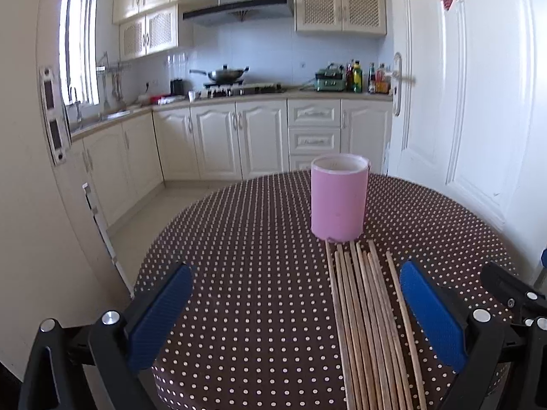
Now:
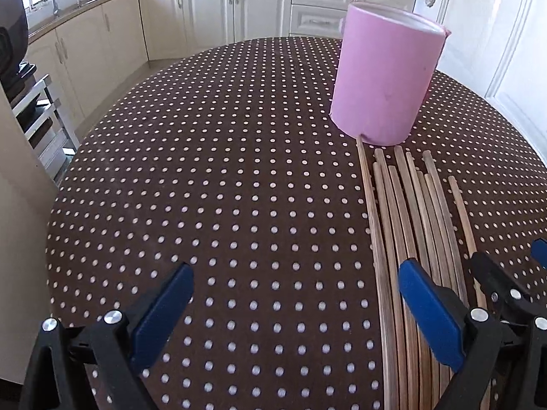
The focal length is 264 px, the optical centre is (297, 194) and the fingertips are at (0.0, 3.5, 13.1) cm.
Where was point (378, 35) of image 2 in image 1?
[326, 182]
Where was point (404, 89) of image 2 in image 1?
[347, 208]
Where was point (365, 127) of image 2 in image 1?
[330, 233]
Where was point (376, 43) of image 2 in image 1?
[325, 187]
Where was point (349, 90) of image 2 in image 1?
[317, 214]
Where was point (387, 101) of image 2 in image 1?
[338, 217]
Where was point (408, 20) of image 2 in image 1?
[347, 164]
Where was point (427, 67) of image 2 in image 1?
[358, 192]
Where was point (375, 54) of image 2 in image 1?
[327, 193]
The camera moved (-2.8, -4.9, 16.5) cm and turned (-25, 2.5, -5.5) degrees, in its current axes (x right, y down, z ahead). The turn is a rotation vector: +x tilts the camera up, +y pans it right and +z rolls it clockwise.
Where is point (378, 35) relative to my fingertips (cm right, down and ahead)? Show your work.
In image 1: (326, 182)
Lens distortion: too large to triangulate
Depth ~ 16.7 cm
Right of the camera ~ 6.2 cm
Down from the camera ~ -12.2 cm
From the fingertips = (right, down, depth) - fingertips = (6.2, -12.2, 16.7) - (0.0, 3.5, 13.1) = (6.2, -15.7, 3.6) cm
Between the fingers? no
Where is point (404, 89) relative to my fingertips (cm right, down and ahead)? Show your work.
In image 1: (347, 208)
Lens distortion: too large to triangulate
Depth ~ 19.6 cm
Right of the camera ~ 9.0 cm
Down from the camera ~ -8.9 cm
From the fingertips = (right, down, depth) - fingertips = (9.0, -8.9, 19.6) - (0.0, 3.5, 13.1) = (9.0, -12.4, 6.5) cm
Between the fingers? no
